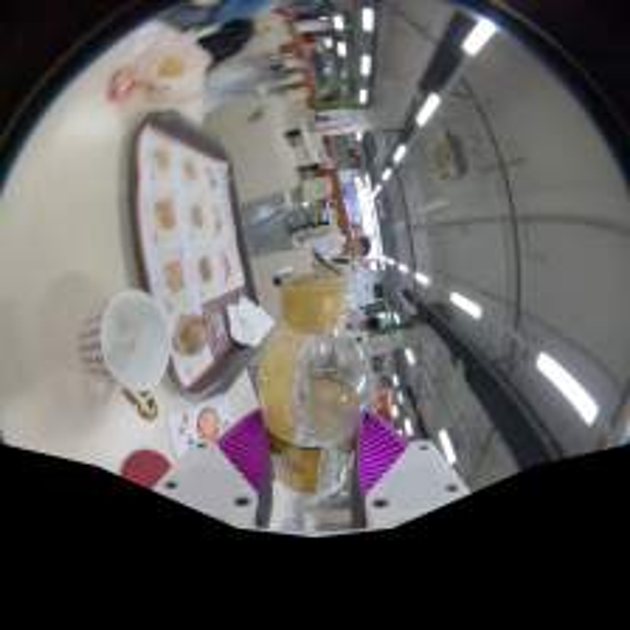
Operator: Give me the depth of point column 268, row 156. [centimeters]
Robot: Roughly 56 centimeters
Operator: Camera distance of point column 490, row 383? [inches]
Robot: Roughly 127 inches
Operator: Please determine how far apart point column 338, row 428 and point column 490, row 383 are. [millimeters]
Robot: Roughly 4436 millimeters
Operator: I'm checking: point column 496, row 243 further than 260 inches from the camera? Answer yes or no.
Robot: No
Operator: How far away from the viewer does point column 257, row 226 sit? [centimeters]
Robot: Roughly 265 centimeters
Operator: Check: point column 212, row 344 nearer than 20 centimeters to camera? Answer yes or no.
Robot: No
